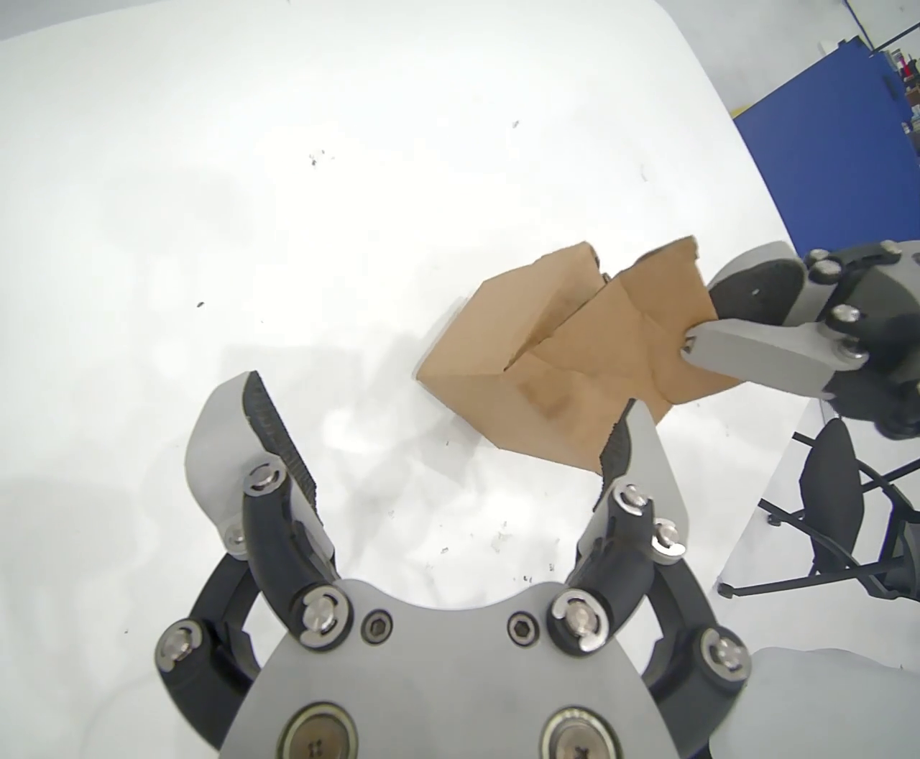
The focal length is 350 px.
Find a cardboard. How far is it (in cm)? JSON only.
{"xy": [544, 356], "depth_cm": 13.2}
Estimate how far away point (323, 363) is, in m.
0.19
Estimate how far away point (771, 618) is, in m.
1.54
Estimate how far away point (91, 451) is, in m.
0.15
